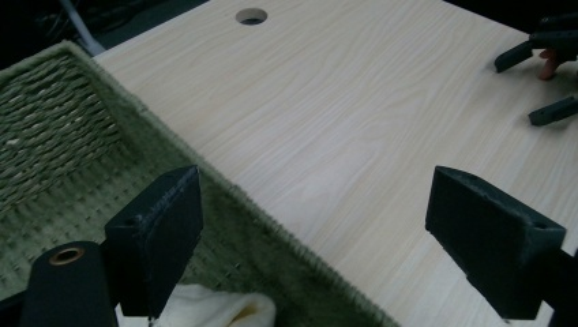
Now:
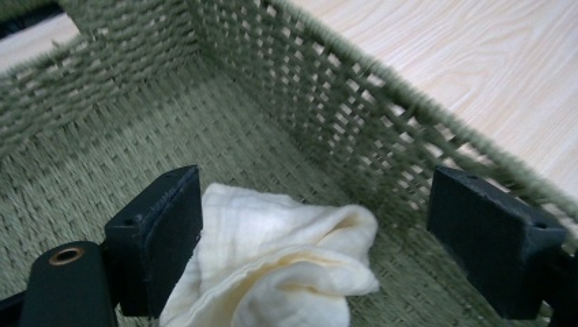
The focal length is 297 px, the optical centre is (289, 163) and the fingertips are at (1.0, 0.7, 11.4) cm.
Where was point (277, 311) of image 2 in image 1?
out of view
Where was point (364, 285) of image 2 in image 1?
out of view
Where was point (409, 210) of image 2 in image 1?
[301, 296]
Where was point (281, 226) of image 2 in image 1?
[184, 325]
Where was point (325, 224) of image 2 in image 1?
[224, 316]
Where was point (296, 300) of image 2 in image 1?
out of view
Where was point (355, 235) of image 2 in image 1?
[252, 324]
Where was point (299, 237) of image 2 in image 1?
out of view
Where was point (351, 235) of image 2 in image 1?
[249, 325]
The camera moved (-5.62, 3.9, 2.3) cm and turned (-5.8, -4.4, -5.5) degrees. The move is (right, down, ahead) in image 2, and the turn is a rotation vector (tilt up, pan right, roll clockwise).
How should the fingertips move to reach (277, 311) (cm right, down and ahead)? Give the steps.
Same point in image 1: out of view, so can't triangulate
Estimated depth ≈ 14.7 cm
Right of the camera = (x - centre x) × depth / focal length = (277 - 289) × 14.7 / 297 = -0.6 cm
Down from the camera = (y - centre y) × depth / focal length = (311 - 163) × 14.7 / 297 = 7.3 cm
Offset = (right, down, depth) - fingertips = (-0.6, 7.3, 14.7) - (1.0, 0.7, 11.4) = (-1.6, 6.6, 3.3) cm
Would closing now pinch that exact spot? no
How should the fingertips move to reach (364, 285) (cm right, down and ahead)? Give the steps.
Same point in image 1: out of view, so can't triangulate
Estimated depth ≈ 16.4 cm
Right of the camera = (x - centre x) × depth / focal length = (364 - 289) × 16.4 / 297 = 4.1 cm
Down from the camera = (y - centre y) × depth / focal length = (285 - 163) × 16.4 / 297 = 6.7 cm
Offset = (right, down, depth) - fingertips = (4.1, 6.7, 16.4) - (1.0, 0.7, 11.4) = (3.1, 6.0, 5.0) cm
Would closing now pinch that exact spot? no
